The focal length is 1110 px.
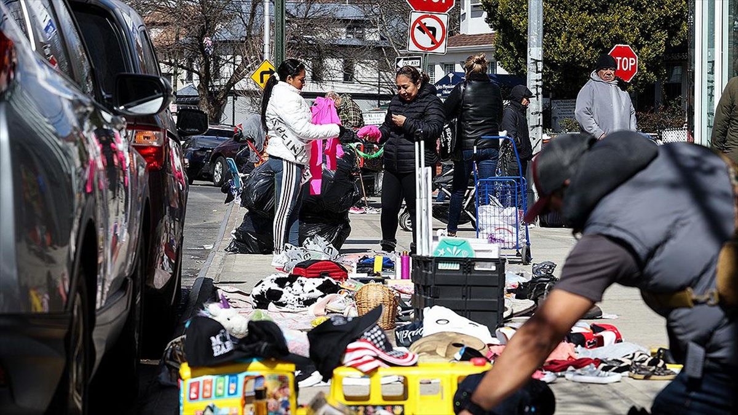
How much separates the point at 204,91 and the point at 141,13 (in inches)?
405

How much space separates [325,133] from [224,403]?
20.4 feet

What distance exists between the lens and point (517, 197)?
35.6 ft

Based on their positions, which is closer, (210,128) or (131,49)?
(131,49)

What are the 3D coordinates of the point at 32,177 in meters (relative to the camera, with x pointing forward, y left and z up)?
(2.92, 0.89, 0.08)

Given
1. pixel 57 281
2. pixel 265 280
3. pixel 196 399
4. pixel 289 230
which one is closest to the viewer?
pixel 57 281

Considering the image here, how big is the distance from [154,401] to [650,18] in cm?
4037

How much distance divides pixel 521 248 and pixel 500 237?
227 mm

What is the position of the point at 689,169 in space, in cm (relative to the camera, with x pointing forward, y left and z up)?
(335, -97, 11)

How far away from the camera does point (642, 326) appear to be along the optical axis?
7125mm

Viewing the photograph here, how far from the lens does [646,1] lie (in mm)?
43000

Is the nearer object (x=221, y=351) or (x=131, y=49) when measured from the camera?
(x=221, y=351)

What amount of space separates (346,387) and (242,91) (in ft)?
187

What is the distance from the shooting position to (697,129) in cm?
1227

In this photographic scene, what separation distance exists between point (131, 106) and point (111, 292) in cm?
115

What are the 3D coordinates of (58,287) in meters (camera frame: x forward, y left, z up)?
(3.06, 0.86, -0.22)

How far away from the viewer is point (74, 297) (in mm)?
3289

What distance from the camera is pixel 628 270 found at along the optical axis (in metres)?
3.22

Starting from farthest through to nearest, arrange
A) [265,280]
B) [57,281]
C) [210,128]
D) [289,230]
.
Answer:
[210,128]
[289,230]
[265,280]
[57,281]

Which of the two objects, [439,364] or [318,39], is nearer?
[439,364]

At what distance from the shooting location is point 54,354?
299 centimetres

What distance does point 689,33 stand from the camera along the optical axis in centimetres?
1252

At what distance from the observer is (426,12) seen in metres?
13.1
